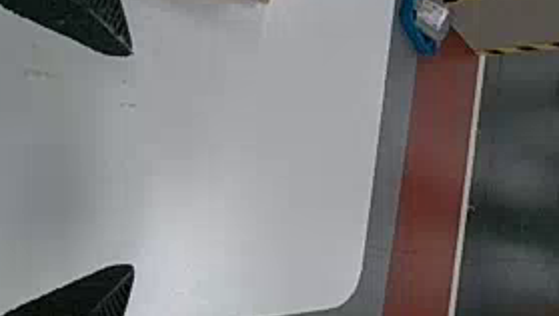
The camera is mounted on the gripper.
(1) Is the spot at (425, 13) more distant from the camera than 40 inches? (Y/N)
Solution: Y
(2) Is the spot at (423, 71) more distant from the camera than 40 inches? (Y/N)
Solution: Y
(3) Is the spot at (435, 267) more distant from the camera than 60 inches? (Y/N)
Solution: Y
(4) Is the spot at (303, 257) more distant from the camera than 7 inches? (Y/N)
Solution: Y
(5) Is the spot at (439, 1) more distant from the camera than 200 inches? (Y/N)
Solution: N
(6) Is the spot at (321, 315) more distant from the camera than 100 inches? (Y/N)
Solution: N
